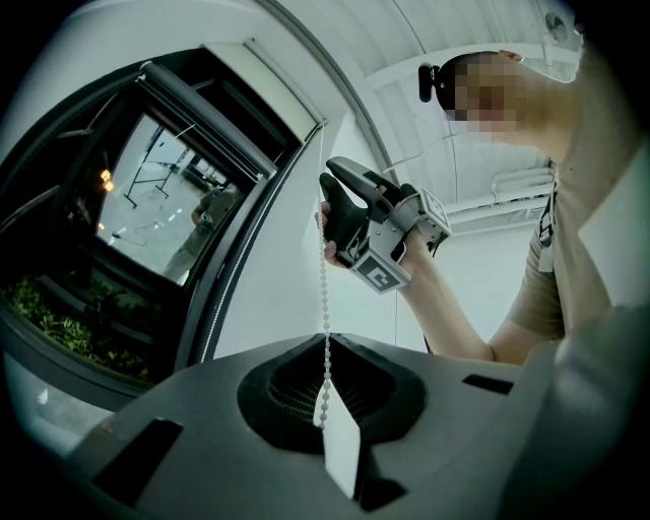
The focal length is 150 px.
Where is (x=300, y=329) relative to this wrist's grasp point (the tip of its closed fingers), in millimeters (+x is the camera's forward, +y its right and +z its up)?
(113, -49, -55)

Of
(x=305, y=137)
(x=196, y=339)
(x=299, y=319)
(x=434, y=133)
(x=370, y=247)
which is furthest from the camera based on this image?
(x=434, y=133)

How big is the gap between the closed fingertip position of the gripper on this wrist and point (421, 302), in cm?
11.7

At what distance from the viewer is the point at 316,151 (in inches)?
21.86

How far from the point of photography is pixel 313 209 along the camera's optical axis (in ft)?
1.036

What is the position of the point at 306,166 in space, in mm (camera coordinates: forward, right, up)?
(516, -76, 347)

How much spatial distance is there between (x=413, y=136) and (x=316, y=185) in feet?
4.560

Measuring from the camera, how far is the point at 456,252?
1.413 meters

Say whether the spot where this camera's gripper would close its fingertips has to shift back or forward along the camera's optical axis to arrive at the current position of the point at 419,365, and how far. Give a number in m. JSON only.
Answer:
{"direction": "back", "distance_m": 0.054}

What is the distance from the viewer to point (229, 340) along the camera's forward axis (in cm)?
28.0

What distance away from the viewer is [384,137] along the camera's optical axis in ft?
3.200

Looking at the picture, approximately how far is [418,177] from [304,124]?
1.313 metres

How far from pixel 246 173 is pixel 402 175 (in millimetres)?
1328

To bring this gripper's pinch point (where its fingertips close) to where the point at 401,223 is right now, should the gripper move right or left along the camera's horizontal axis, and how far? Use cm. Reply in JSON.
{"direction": "right", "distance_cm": 7.9}

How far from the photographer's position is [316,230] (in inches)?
12.08

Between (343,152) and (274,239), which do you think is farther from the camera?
(343,152)

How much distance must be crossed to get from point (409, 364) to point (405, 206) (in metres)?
0.160

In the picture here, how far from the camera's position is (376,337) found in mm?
513

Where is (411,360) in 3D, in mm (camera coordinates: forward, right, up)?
(60, 41, -48)

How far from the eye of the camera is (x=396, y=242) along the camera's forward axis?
0.539 ft

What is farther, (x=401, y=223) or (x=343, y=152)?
(x=343, y=152)

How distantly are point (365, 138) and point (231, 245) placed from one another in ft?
4.694

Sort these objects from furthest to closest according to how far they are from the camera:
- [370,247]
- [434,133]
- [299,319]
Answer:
1. [434,133]
2. [299,319]
3. [370,247]

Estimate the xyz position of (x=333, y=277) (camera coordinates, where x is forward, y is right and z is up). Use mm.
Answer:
(340, 15, -41)

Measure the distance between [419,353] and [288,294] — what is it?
217mm

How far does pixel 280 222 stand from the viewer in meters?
0.383

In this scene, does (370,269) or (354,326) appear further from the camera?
(354,326)
